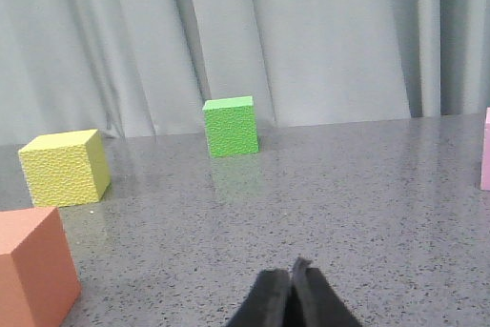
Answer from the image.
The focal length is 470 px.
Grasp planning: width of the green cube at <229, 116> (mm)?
Looks like 58 mm.

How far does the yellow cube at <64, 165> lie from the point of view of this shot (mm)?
It's 448 mm away.

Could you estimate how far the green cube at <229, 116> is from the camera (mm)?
556 mm, roughly.

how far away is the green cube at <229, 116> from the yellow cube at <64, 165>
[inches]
Straight line: 7.5 in.

